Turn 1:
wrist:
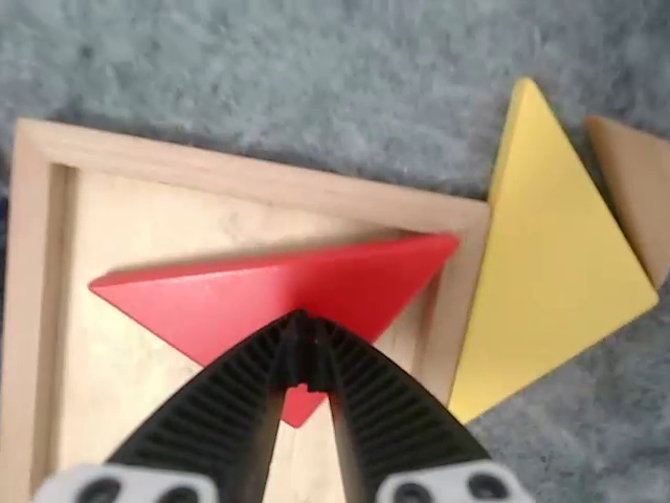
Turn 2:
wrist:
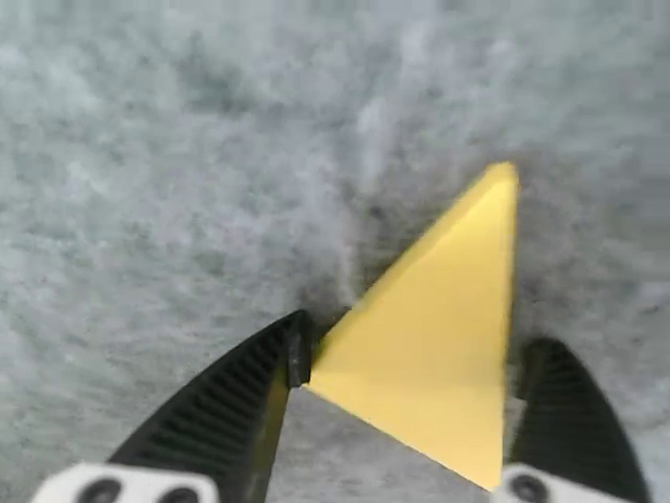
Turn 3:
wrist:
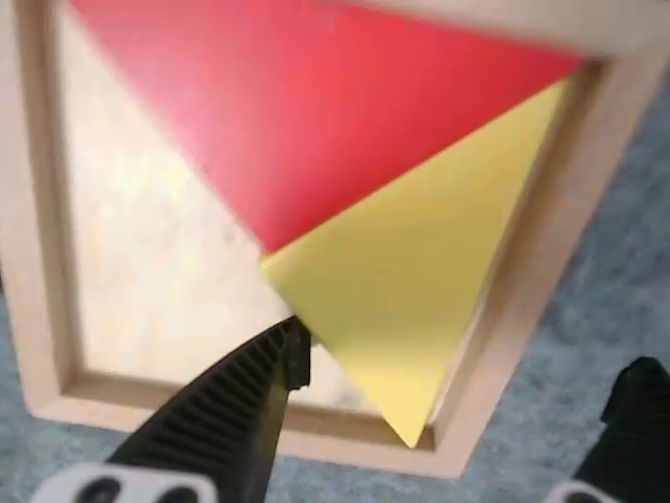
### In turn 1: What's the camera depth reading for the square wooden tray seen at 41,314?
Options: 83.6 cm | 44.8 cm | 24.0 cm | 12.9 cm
12.9 cm

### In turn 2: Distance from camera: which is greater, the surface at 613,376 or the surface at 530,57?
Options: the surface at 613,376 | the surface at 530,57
the surface at 613,376

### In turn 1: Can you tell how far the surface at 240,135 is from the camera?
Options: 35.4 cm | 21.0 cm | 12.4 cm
12.4 cm

